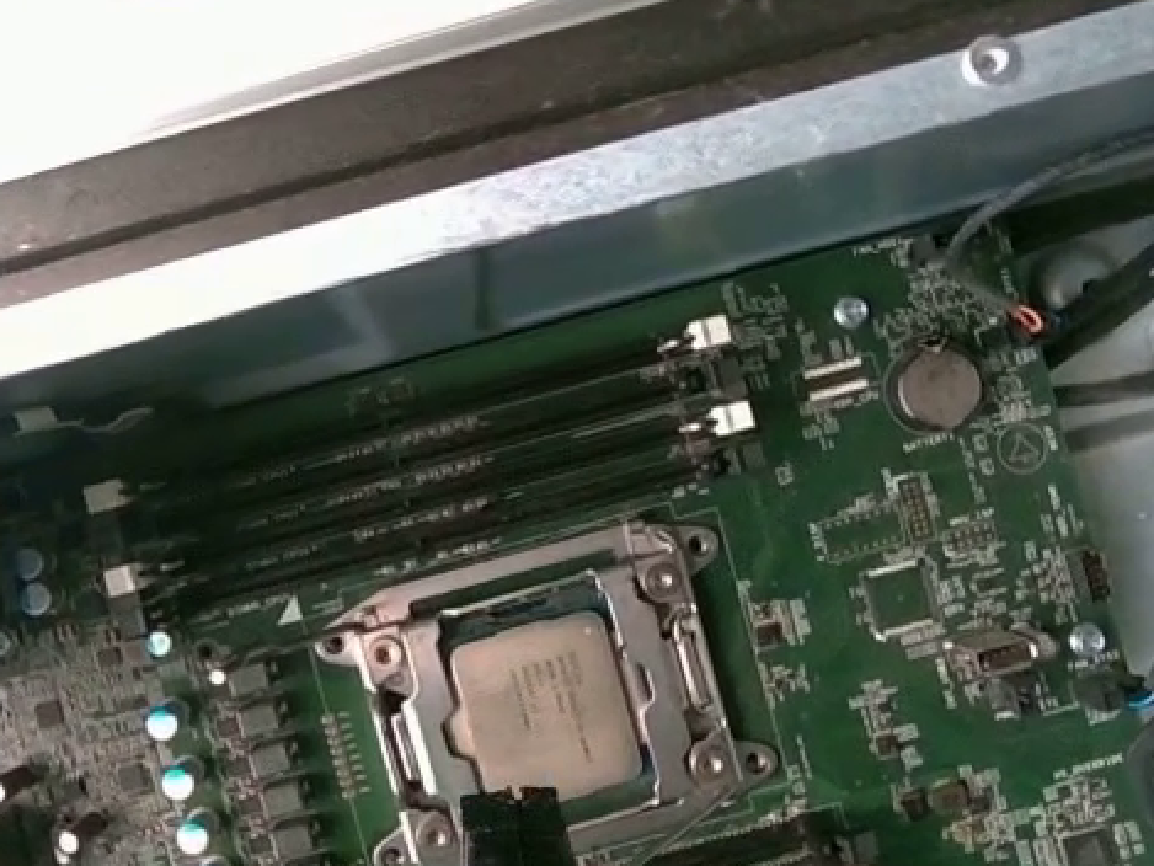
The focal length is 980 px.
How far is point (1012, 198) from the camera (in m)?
0.21
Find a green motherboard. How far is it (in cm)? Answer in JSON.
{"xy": [768, 495], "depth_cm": 24.3}
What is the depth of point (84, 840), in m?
0.24
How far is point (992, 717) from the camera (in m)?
0.24
